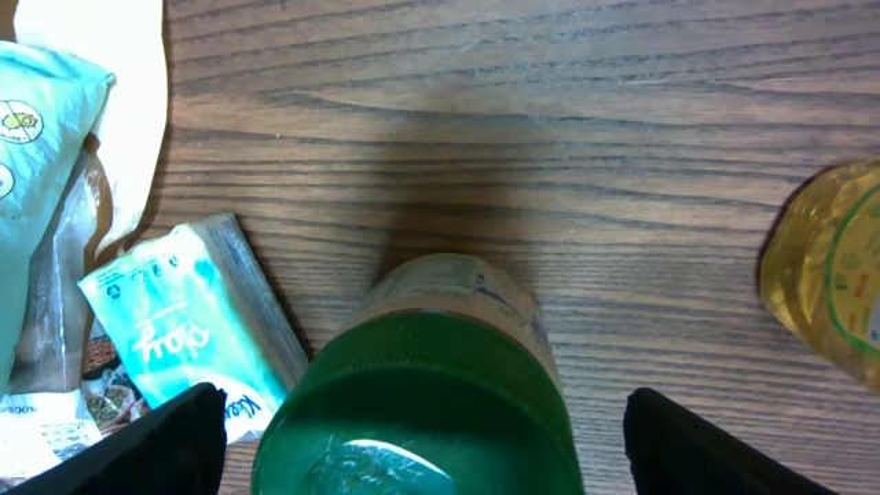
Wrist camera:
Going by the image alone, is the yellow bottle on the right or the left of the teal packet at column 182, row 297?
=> right
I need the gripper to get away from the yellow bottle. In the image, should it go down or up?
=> down
